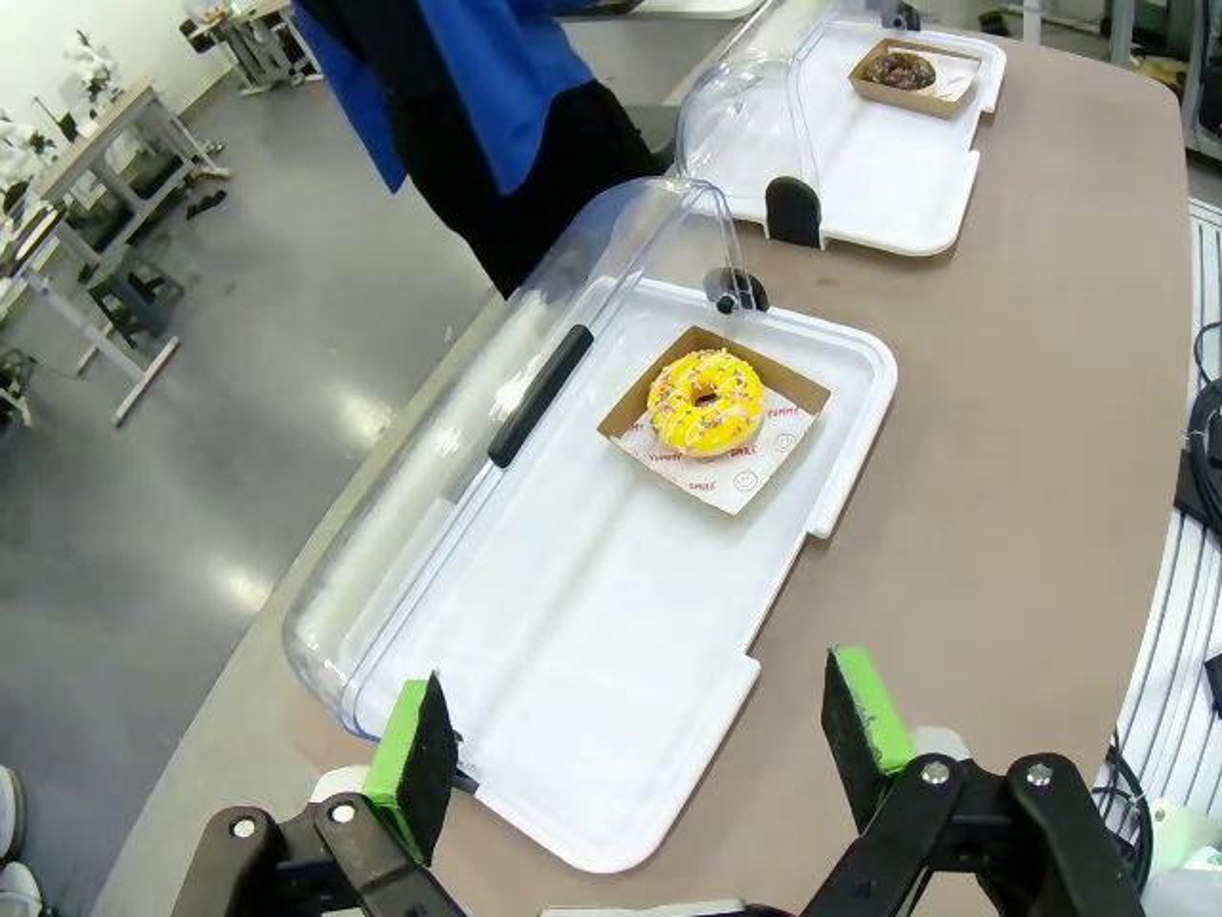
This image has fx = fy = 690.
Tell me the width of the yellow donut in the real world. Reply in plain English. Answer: 3.6 inches
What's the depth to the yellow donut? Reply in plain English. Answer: Close to 21.6 inches.
